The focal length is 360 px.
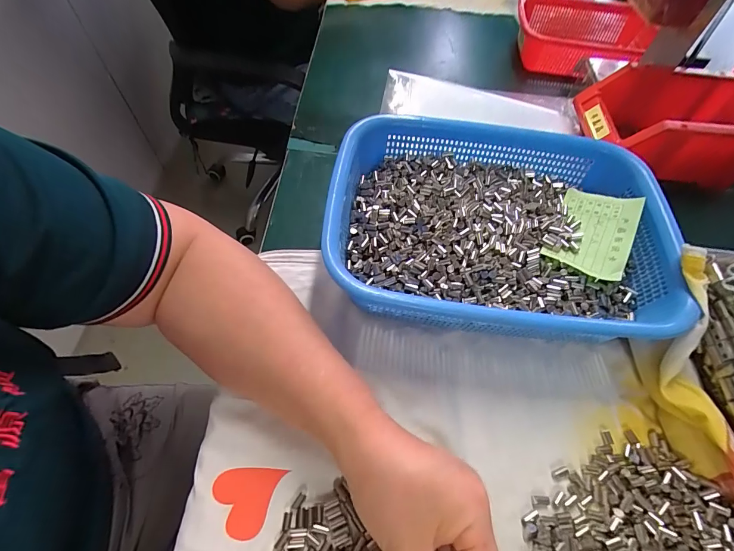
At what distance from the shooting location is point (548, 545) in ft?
0.78

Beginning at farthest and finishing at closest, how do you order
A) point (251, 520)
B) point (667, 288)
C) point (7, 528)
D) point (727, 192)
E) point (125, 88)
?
1. point (125, 88)
2. point (727, 192)
3. point (667, 288)
4. point (251, 520)
5. point (7, 528)

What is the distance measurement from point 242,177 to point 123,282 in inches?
51.12

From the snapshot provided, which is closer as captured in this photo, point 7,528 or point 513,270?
point 7,528

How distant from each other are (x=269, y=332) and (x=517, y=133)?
11.68 inches

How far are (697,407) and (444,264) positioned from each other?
20.2cm

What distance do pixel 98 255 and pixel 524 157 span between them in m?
0.37

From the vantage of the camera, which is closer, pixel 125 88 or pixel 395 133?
pixel 395 133

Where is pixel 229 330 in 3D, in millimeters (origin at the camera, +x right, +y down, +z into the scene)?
(-90, 36, 238)

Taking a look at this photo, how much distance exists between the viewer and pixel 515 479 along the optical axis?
26.1 cm

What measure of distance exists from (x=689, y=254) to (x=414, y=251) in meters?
0.20

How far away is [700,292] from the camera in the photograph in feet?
0.85

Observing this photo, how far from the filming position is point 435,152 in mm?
373

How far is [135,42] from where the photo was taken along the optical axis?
963mm

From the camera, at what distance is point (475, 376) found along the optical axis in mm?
295

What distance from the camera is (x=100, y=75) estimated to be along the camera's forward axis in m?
1.07

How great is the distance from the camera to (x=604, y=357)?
0.31 m

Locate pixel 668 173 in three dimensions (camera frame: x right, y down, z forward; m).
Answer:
(0.336, -0.114, 0.402)

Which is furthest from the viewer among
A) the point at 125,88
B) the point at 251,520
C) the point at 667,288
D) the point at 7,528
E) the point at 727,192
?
the point at 125,88

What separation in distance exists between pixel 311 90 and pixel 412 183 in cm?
22.7

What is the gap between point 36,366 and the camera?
212mm

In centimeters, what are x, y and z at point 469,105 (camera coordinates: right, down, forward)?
(12.8, -21.2, 45.4)

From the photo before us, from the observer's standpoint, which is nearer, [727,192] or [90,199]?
[90,199]
